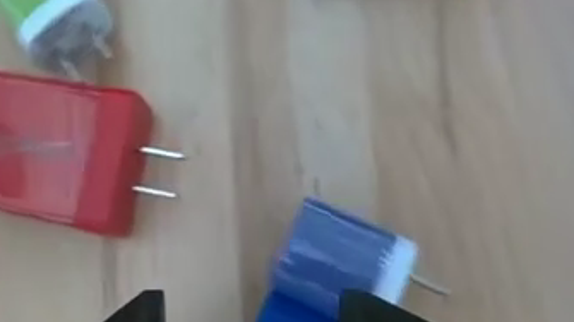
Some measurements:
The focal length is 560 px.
Distance of the surface at (x=468, y=136) from camera < 40 cm?
(a) No
(b) Yes
b
Distance of the surface at (x=288, y=309) from camera < 40 cm?
(a) No
(b) Yes
b
Distance of the surface at (x=453, y=76) from camera < 10 cm?
(a) No
(b) Yes
a
Distance of the surface at (x=131, y=29) from camera < 9 cm?
(a) No
(b) Yes
a
Distance of the surface at (x=492, y=69) from camera < 9.6 cm?
(a) Yes
(b) No
b
